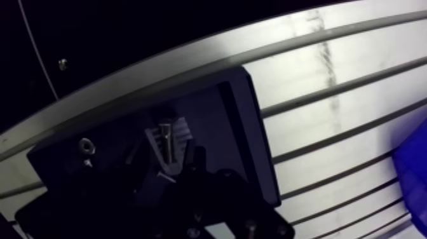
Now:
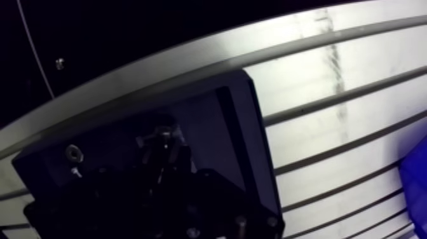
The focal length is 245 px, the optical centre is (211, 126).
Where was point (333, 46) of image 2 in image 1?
[325, 43]
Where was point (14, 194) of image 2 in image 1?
[26, 188]
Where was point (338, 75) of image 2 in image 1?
[330, 70]
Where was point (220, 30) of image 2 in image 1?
[219, 32]
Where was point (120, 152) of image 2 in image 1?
[130, 144]
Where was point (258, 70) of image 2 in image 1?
[255, 66]
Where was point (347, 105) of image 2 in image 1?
[339, 97]
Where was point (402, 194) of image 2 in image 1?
[397, 184]
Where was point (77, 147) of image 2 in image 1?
[90, 140]
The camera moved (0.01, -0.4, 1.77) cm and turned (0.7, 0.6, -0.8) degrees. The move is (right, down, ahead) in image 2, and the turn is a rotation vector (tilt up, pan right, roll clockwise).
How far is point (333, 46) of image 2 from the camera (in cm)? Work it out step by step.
In image 1: (325, 43)
Lens distortion: too large to triangulate
Estimated depth ≈ 16.1 cm
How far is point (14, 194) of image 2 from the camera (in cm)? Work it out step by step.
In image 1: (26, 188)
Lens distortion: too large to triangulate
Estimated depth ≈ 21.8 cm
